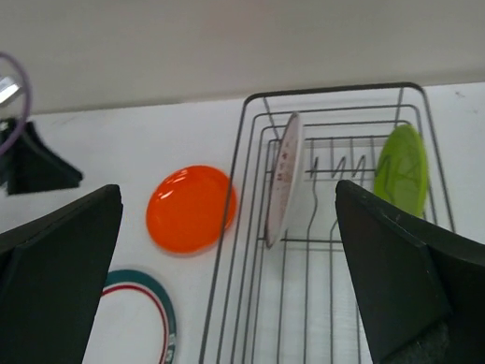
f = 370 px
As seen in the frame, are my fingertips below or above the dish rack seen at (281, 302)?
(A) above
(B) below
A
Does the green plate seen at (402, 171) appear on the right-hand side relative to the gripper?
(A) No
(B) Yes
B
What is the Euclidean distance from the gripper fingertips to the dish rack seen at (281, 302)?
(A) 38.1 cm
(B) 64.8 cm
A
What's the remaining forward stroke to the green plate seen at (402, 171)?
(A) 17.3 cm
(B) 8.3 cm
A
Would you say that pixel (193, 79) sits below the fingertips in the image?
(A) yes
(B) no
B
